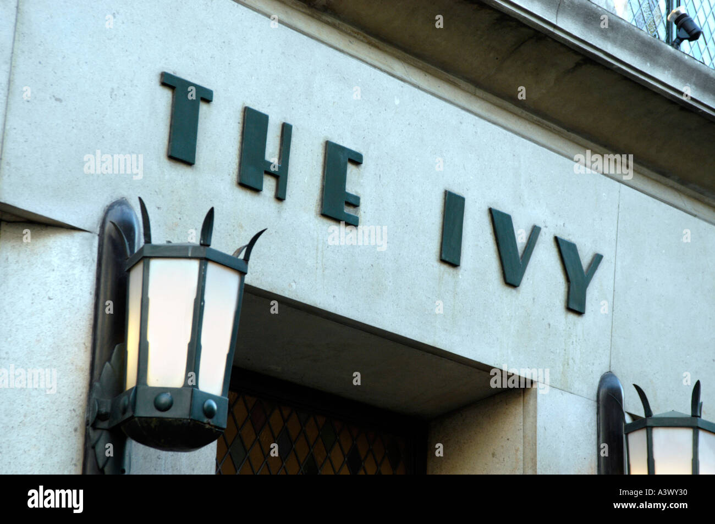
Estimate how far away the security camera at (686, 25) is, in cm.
935.2
